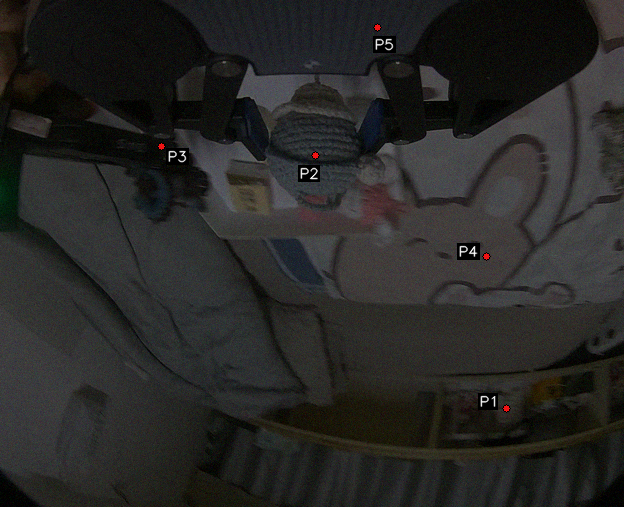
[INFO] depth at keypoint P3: 18 cm
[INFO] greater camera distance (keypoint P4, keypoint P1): keypoint P1
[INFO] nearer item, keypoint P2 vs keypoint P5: keypoint P5
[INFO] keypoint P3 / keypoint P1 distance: 117 cm
